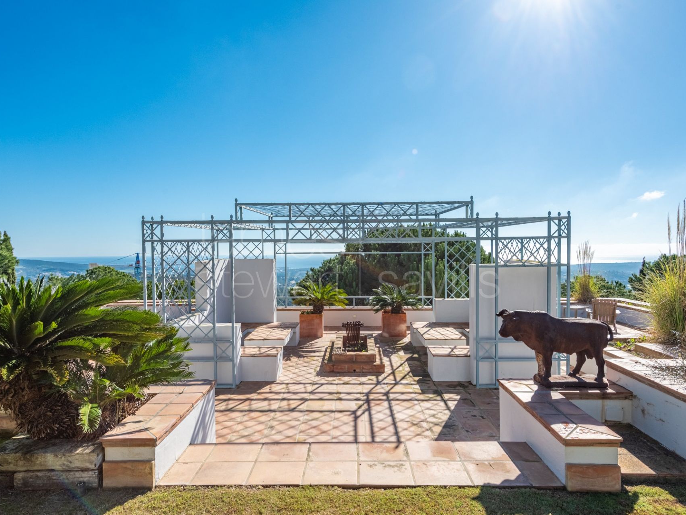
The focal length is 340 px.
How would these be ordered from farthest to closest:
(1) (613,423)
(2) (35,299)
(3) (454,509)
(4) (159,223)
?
(4) (159,223) → (1) (613,423) → (2) (35,299) → (3) (454,509)

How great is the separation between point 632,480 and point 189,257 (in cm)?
626

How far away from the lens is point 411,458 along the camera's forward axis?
2908 mm

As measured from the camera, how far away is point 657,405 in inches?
120

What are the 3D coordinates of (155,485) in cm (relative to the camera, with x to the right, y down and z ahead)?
(-143, 174, 262)

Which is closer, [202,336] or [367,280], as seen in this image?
[202,336]

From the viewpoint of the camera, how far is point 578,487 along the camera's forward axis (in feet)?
7.90

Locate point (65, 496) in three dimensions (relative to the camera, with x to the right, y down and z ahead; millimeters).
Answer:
(-2024, 1747, 2518)

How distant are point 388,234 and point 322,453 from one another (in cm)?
541

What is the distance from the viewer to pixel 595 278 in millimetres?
11556

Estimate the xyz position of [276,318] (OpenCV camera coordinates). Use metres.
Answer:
(-1.94, 1.80, 9.99)

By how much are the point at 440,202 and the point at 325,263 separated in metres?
11.3

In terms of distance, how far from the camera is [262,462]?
289 cm

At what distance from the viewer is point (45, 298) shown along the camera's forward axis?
2777mm

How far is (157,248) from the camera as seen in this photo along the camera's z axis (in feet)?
19.6

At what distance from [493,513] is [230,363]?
4.82 meters

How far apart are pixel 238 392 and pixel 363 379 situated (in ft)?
7.21

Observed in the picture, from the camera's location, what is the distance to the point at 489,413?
477 cm

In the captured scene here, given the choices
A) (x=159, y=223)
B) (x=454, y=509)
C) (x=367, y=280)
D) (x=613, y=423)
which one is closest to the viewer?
(x=454, y=509)

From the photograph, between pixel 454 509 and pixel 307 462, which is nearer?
pixel 454 509

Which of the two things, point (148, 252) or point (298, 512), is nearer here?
point (298, 512)

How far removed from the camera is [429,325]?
8297 mm

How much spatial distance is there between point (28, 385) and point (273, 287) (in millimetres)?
6811
